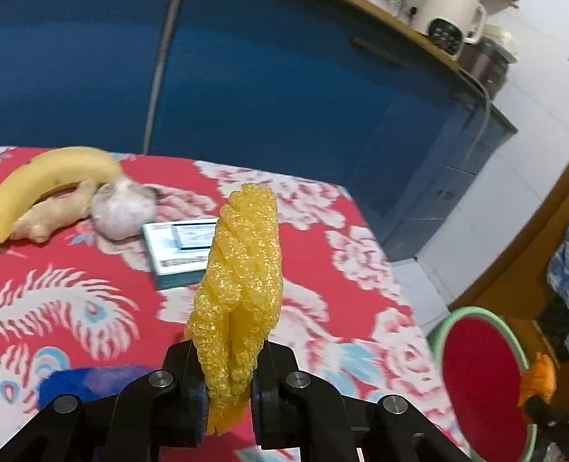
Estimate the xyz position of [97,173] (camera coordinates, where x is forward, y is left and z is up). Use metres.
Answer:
(0.240, 0.165, 0.053)

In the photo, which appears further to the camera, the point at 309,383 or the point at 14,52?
the point at 14,52

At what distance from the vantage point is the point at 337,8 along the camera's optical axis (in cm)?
40.6

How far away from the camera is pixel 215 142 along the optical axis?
19.91 inches

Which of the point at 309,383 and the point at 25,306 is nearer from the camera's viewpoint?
the point at 309,383

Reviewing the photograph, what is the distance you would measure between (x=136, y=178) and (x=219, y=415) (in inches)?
10.33

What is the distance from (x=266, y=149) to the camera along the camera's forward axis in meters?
0.565

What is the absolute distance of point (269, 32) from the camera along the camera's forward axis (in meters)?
0.399

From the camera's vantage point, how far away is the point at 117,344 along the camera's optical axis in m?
0.167

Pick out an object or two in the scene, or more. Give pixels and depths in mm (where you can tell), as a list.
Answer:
- yellow foam net (240,281)
- orange wrapper (538,380)
- banana (47,181): 208 mm
- bin (483,377)

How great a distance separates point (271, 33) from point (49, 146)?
14.71 inches

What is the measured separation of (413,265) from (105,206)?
56.08 inches

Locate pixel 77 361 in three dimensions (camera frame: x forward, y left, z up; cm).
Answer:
(14.6, 12.2, -8.0)

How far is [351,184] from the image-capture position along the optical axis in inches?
30.01

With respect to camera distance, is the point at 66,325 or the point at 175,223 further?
the point at 175,223

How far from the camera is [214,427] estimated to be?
9.3 cm

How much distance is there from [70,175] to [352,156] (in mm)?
588

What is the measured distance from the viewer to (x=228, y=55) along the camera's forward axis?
0.400m
